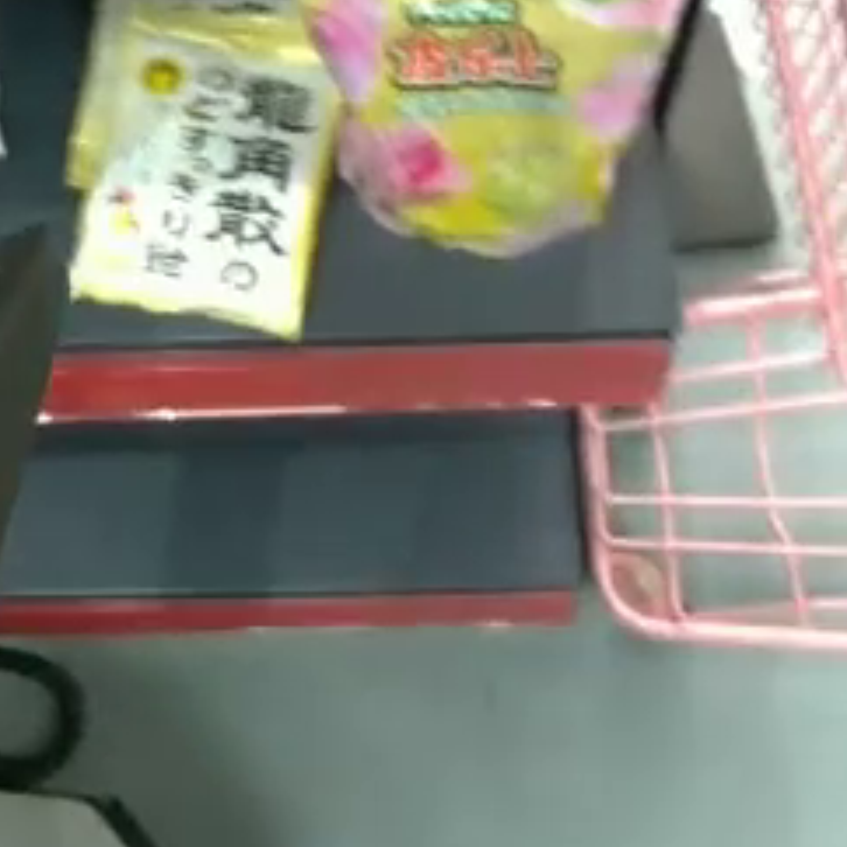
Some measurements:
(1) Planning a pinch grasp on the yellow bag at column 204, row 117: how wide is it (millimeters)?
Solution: 122 mm
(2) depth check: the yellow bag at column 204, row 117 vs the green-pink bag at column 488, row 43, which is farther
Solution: the yellow bag
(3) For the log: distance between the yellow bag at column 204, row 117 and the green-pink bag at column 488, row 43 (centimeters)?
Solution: 19.5 cm
